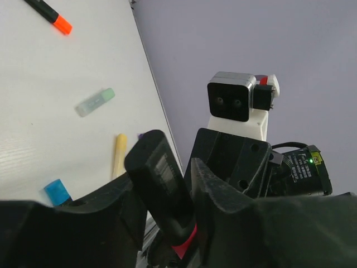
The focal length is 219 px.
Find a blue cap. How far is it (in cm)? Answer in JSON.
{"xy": [57, 191], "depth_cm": 32.4}
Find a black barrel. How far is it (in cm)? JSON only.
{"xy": [162, 178], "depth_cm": 10.1}
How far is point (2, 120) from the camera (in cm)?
29.4
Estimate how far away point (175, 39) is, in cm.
79.1
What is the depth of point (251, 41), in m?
0.701
